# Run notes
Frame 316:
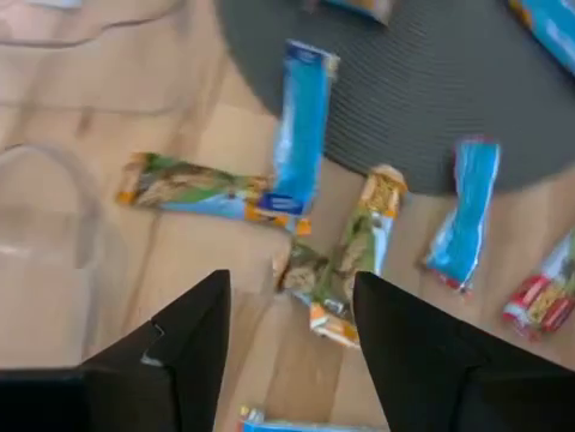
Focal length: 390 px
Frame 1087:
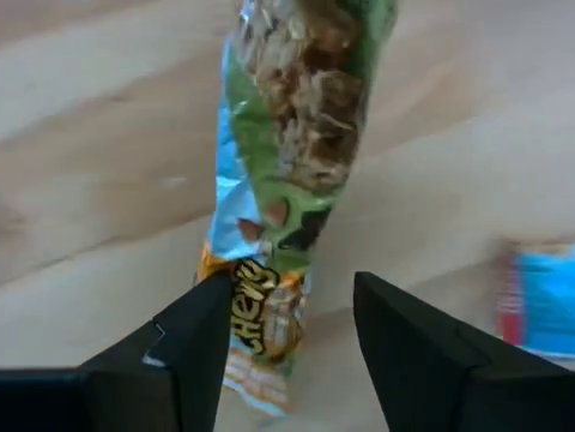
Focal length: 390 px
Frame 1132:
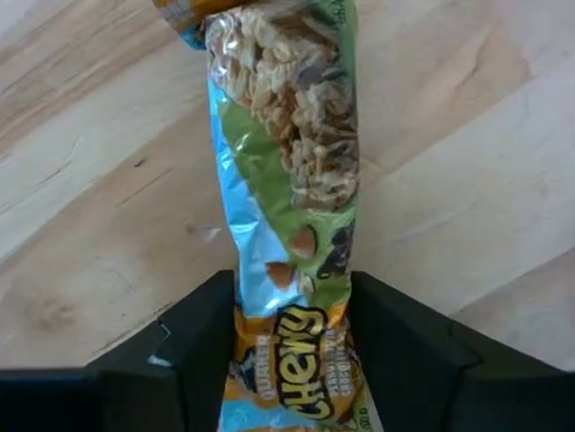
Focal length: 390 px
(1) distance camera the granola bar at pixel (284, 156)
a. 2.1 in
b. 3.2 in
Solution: b.
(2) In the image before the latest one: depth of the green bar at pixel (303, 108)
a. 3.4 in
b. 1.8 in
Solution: a.
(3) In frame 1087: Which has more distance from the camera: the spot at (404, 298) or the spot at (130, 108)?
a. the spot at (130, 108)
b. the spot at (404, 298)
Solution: a.
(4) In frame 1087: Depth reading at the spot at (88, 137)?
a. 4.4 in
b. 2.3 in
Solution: a.
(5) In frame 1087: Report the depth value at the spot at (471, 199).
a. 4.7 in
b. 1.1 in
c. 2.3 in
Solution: a.
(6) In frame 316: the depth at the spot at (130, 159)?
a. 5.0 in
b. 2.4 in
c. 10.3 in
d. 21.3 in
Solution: c.
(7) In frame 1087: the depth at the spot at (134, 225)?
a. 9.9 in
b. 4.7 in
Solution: b.
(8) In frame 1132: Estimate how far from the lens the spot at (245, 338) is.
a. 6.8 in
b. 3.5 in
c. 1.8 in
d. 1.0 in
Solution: b.
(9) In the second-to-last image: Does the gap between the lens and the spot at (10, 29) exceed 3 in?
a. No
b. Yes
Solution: b.
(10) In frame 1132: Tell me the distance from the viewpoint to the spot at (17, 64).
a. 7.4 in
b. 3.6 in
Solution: b.
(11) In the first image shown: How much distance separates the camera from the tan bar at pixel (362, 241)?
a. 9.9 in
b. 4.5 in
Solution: a.
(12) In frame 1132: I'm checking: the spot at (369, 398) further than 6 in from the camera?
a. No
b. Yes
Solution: a.
